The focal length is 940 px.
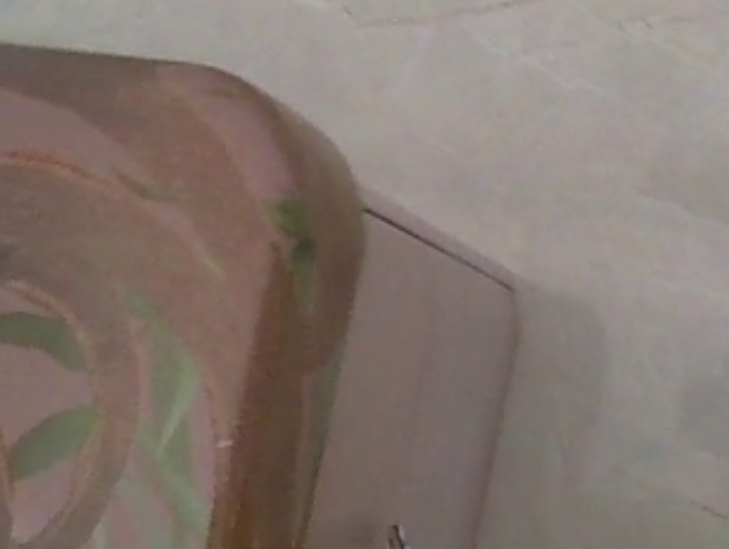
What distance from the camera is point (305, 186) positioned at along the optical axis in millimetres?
78

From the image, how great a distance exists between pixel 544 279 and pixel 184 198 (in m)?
0.087

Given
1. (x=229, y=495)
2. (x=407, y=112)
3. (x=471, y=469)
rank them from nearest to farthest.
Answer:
(x=229, y=495) → (x=471, y=469) → (x=407, y=112)

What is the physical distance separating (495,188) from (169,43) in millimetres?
75

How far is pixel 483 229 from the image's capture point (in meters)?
0.159

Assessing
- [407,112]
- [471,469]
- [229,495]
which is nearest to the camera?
[229,495]

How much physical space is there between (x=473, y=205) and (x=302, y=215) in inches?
3.43

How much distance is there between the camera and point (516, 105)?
160 mm

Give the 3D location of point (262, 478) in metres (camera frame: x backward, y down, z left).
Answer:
(-0.076, 0.017, 0.008)

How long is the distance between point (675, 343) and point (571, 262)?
21 mm

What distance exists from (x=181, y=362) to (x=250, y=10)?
123 millimetres

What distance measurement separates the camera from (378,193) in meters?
0.167

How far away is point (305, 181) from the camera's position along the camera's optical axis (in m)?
0.078

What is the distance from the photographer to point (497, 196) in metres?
0.159

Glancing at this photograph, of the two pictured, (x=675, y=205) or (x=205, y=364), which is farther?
(x=675, y=205)

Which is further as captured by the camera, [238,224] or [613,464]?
[613,464]

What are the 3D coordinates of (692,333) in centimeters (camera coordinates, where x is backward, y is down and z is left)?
(-14.3, 0.9, -5.2)

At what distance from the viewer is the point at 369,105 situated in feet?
0.562

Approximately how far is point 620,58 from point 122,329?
10.6 cm

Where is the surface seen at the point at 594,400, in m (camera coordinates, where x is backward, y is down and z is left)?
(-0.148, 0.020, -0.037)

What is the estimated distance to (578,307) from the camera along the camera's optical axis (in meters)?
0.151

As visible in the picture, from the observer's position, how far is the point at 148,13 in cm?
19.4

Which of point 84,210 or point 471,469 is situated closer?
point 84,210
